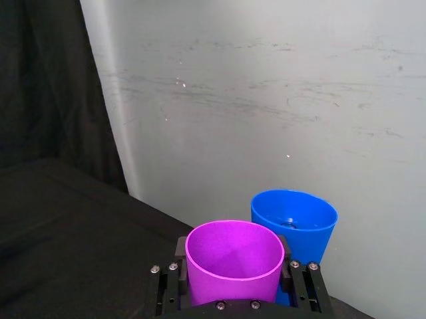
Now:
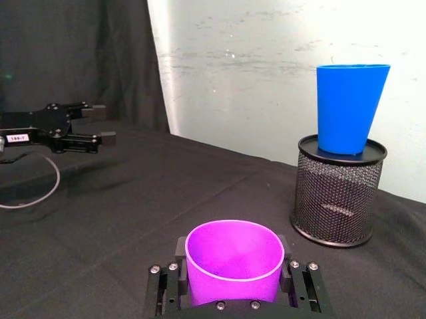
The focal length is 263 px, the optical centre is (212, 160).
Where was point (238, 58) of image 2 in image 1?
[189, 88]
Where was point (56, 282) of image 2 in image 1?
out of view
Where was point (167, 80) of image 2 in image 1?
[115, 102]
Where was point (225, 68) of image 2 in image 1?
[177, 97]
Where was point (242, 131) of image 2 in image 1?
[197, 164]
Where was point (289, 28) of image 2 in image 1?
[242, 63]
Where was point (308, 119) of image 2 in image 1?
[264, 161]
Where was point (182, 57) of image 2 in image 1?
[130, 79]
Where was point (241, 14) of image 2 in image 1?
[190, 41]
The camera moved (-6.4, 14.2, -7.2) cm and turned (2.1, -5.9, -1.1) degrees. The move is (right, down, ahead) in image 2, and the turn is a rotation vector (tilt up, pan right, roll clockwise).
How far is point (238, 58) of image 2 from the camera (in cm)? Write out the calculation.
In image 1: (189, 88)
Lens distortion: small
With the camera's turn undone = (189, 88) rotated by (-2.1, 5.9, 1.1) degrees = (218, 98)
Parallax in y = 98 - 58 = 40 px
Pixels from centre = 98 - 160 = -62 px
Depth = (focal length · move down - pixels from centre · move ahead) / parallax = (263 · 14.2 - (-62) · (-7.2)) / 40 = (3734.6 - 446.4) / 40 = 3288.2 / 40 = 82.2 cm
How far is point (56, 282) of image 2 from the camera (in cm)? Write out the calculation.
In image 1: out of view, so can't triangulate
Depth by eye ≈ 23.9 cm
